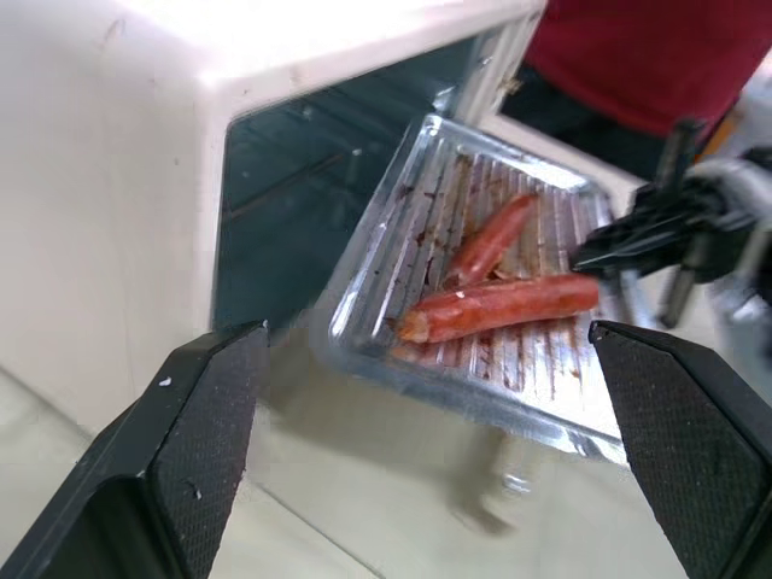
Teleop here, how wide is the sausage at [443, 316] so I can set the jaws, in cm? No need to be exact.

Around 2 cm across.

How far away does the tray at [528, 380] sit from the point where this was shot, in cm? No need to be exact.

I'd estimate 19 cm.

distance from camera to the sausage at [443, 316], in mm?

Estimated at 187 mm.

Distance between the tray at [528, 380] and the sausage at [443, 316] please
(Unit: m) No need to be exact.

About 0.04 m apart.

